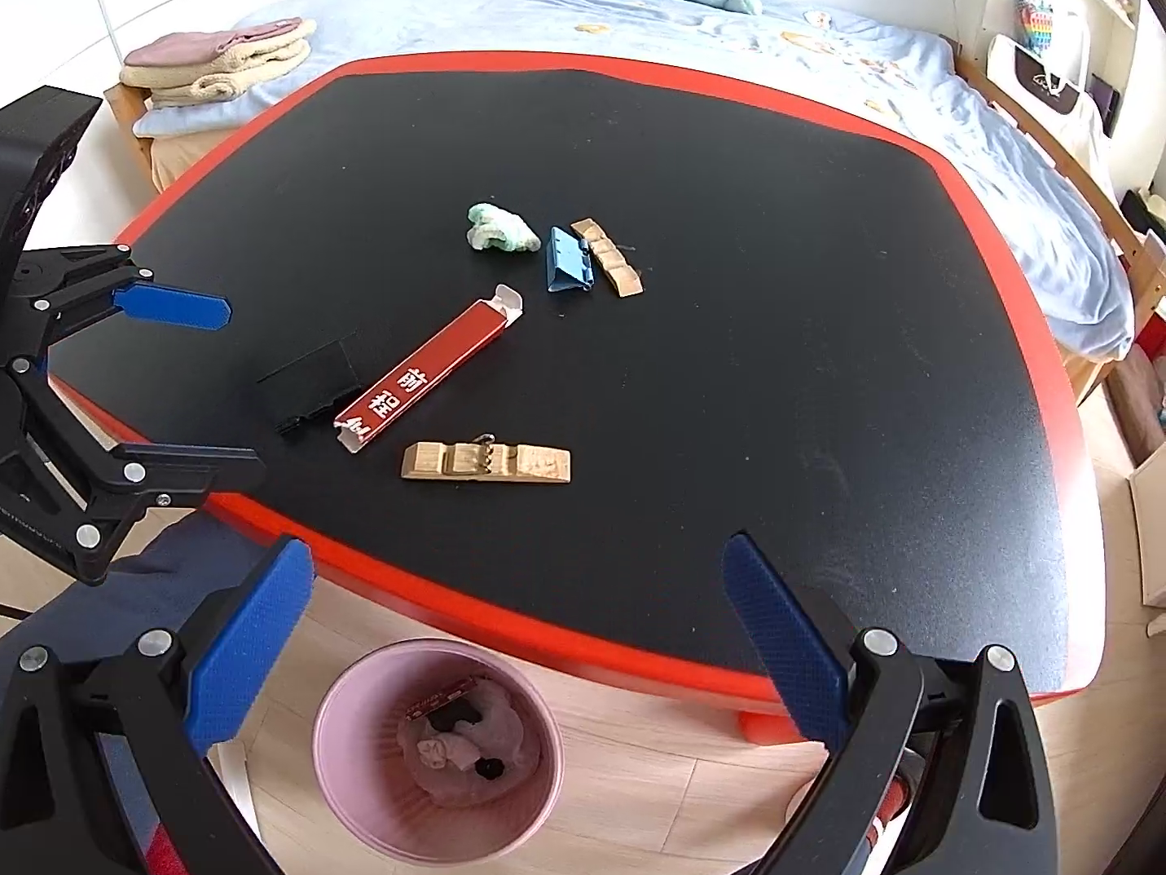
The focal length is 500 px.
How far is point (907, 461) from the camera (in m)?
0.160
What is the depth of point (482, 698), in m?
0.503
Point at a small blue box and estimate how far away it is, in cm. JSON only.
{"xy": [567, 261], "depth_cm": 22.4}
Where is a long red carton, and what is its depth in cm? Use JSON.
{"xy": [424, 375], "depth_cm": 18.6}
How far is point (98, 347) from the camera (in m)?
0.243
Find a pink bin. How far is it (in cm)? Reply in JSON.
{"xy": [351, 791], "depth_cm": 33.0}
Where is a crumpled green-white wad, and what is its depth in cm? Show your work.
Position in the image: (502, 228)
Edges: (470, 226), (531, 229)
Size in pixels = √((531 − 470)² + (229 − 226)²) = 61 px
Physical size ≈ 3.0 cm
Distance from the camera = focal length × physical size ÷ size in pixels = 500 × 3.0 ÷ 61 = 24.6 cm
